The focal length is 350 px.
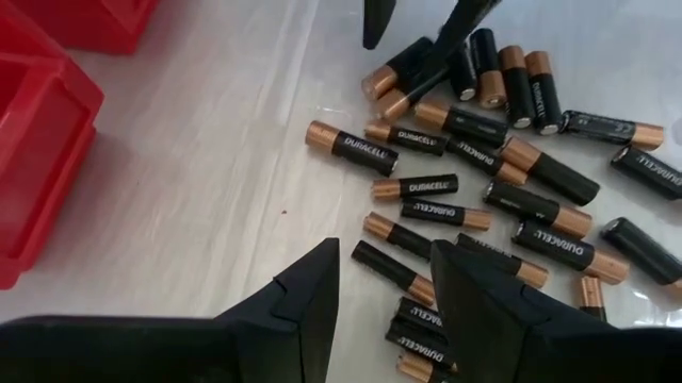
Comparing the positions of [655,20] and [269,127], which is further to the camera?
[655,20]

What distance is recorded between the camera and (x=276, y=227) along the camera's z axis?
0.173 m

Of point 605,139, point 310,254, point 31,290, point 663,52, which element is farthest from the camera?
point 663,52

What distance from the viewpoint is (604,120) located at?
181 mm

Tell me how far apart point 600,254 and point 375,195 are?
10.7cm

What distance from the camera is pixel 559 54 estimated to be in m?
0.212

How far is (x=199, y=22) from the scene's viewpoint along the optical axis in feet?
0.722

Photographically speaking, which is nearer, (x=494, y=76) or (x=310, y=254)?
(x=310, y=254)

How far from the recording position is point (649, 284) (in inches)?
6.44

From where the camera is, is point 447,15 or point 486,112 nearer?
point 486,112

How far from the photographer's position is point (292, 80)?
204mm

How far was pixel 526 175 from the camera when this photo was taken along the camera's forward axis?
0.176m

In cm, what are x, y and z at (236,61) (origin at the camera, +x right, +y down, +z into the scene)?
(-6.6, -8.2, 20.9)

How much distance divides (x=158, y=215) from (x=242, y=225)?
4.4 centimetres

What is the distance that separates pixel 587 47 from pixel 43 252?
1.076ft

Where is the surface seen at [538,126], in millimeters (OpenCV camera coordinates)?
(105, -38, 185)

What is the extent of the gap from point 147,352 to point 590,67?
0.261 m

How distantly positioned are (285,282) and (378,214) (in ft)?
0.323

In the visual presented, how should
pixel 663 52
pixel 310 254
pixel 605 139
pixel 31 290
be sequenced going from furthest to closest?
pixel 663 52
pixel 605 139
pixel 31 290
pixel 310 254

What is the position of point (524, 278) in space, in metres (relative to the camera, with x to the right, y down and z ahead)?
(0.083, 0.038, 0.158)

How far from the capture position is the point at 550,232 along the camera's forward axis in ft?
0.525

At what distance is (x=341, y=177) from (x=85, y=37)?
16.8 centimetres

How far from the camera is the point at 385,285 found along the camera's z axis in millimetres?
163
